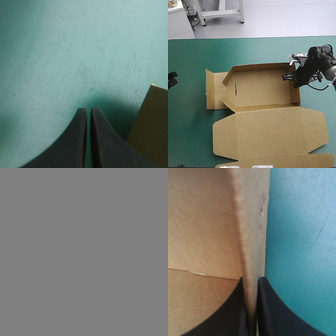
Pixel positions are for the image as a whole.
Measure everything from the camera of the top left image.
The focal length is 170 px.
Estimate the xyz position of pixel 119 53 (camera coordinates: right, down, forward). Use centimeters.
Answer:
(8.0, -6.8, 37.9)

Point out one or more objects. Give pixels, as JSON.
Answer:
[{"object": "box", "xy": [167, 122]}]

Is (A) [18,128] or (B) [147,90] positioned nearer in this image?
(A) [18,128]

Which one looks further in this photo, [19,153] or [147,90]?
[147,90]

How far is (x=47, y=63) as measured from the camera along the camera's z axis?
287 mm

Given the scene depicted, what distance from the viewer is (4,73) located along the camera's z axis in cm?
25.1

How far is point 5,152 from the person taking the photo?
0.777 feet

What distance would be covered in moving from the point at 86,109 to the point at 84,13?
0.192 m

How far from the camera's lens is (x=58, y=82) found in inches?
11.47

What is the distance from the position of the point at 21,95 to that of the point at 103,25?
0.739 feet

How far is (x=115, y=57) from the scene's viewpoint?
1.212 ft

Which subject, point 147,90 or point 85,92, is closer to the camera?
point 85,92

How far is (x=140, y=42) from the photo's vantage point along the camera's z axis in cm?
42.3

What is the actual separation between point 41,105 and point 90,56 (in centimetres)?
13.4

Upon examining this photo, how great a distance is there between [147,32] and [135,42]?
6.3 cm

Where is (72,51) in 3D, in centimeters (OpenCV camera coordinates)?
(-2.1, -6.0, 31.7)

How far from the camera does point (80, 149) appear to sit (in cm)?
7.2

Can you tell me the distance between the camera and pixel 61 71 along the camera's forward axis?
0.298 m
